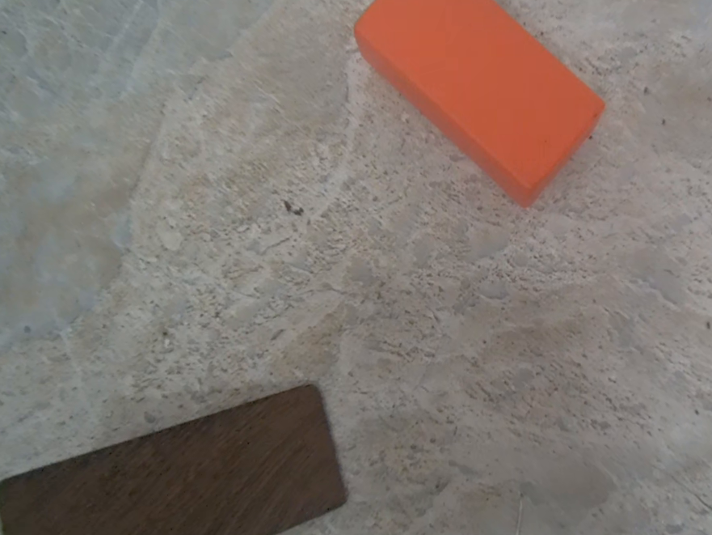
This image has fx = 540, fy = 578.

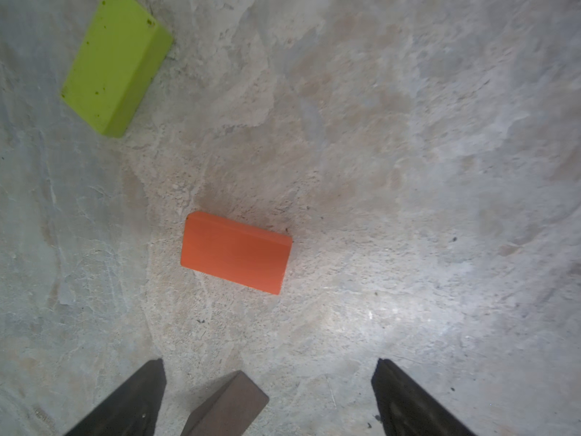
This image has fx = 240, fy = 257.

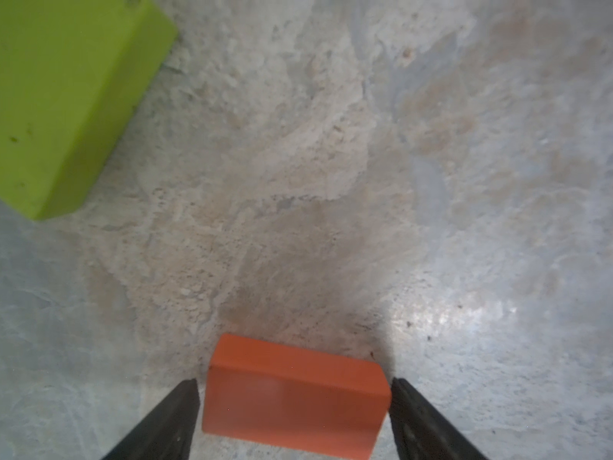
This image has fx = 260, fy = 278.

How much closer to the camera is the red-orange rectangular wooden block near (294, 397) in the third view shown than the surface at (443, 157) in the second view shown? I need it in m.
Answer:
0.053 meters.
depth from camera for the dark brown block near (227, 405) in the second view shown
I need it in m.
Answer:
Approx. 0.159 meters.
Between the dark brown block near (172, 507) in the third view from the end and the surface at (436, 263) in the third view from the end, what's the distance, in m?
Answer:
Approx. 0.080 meters.
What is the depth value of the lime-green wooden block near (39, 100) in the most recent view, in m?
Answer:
Approx. 0.060 meters.
